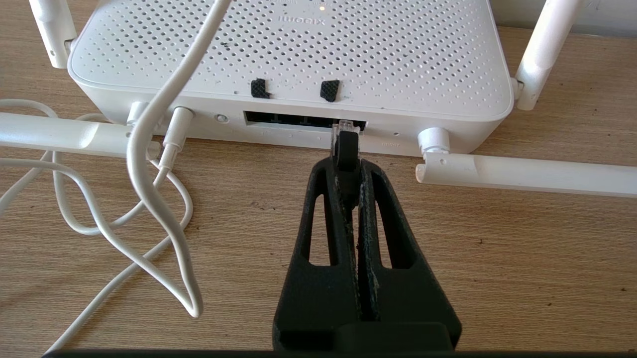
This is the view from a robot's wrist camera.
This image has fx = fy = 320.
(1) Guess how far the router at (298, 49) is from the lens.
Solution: 6.9 in
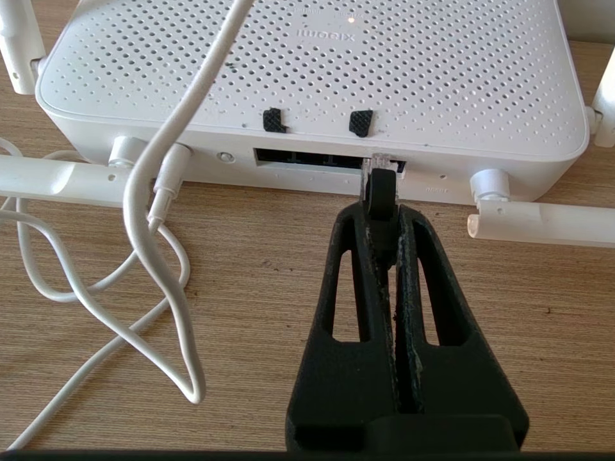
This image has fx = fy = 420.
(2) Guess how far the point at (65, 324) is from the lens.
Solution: 6.9 in
